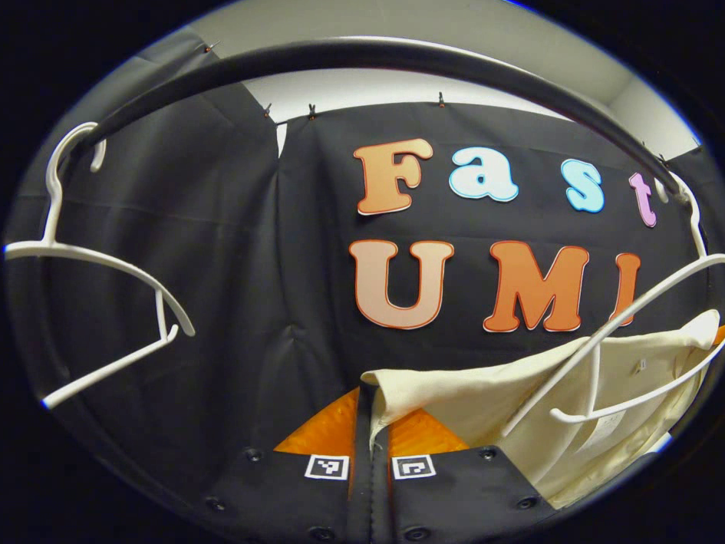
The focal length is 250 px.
Q1. For this image, is the camera closer to the spot at pixel (357, 192) or not, when compared with the spot at pixel (195, 415)? (yes/no)
A1. No

Q2. If I'm looking through this camera, how far away is the spot at pixel (211, 225) in millimetres? Reply in plain English.
A2. The estimated depth of the spot at pixel (211, 225) from the camera is 558 millimetres.

Q3. How far is it from the spot at pixel (269, 127) over to the spot at pixel (195, 415) in millimetres? Reply in plain English.
A3. The Euclidean distance from the spot at pixel (269, 127) to the spot at pixel (195, 415) measures 1167 millimetres.

Q4. Give an estimate of the distance between the spot at pixel (357, 192) and the spot at pixel (268, 199). (Unit: millimetres) Reply in plain English.
A4. The real-world distance between the spot at pixel (357, 192) and the spot at pixel (268, 199) is approximately 328 millimetres.

Q5. I'd like the distance from the camera to the spot at pixel (269, 127). (Unit: millimetres) Reply in plain English.
A5. The camera is separated from the spot at pixel (269, 127) by 816 millimetres.

Q6. distance the spot at pixel (211, 225) and the spot at pixel (279, 201)
(Unit: millimetres) Reply in plain English.
A6. The estimated distance from the spot at pixel (279, 201) to the spot at pixel (211, 225) is 351 millimetres.

Q7. I want to know how far the spot at pixel (268, 199) is from the camera. (Unit: millimetres) Reply in plain English.
A7. Looking through the camera, the spot at pixel (268, 199) is about 813 millimetres away.

